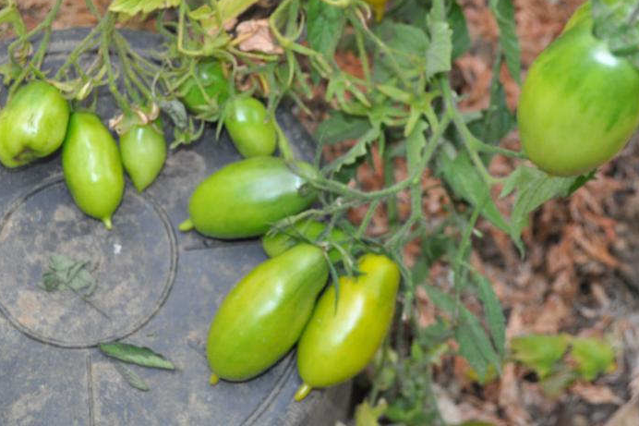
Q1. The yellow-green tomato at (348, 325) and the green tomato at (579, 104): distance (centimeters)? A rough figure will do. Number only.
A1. 23

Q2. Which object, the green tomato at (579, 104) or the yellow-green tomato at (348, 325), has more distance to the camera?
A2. yellow-green tomato

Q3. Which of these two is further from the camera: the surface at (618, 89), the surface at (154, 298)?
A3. surface at (154, 298)

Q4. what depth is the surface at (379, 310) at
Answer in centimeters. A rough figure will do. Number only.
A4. 77

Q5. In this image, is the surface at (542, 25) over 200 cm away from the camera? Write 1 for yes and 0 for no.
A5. 0

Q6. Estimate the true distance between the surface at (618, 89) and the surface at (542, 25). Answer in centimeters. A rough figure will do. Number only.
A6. 48

